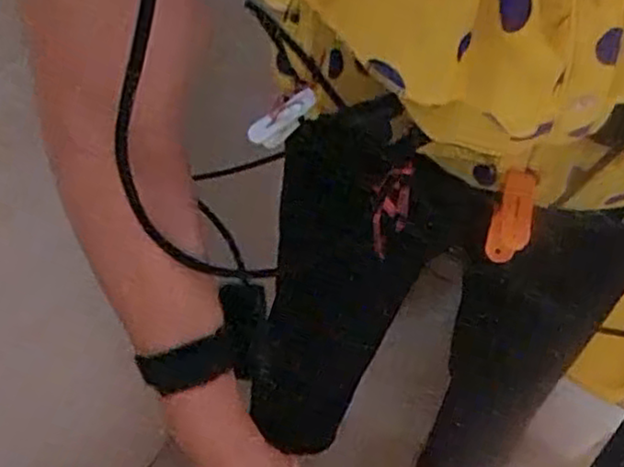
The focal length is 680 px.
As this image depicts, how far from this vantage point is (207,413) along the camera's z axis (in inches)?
17.42

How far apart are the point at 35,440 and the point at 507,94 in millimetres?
683

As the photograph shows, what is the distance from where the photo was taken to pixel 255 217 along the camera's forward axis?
26.57 inches

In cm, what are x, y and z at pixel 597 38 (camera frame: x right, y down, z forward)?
(10.6, -7.2, 25.6)

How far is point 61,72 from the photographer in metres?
0.417

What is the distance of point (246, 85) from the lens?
642mm

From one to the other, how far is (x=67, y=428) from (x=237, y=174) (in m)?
0.386

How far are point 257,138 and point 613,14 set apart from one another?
32.2cm

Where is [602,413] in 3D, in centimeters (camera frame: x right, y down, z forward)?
(51.5, 31.9, 114.5)

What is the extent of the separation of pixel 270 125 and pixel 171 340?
0.596ft

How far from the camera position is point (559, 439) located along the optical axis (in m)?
1.155

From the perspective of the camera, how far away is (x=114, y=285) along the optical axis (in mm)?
436

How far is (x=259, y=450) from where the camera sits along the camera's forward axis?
46.2 cm

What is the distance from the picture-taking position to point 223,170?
2.122 ft

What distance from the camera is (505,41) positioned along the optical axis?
0.868 ft

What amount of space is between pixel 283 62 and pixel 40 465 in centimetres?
54.6

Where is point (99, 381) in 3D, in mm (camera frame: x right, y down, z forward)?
(-254, 180, 825)

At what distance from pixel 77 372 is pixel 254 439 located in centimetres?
39.9
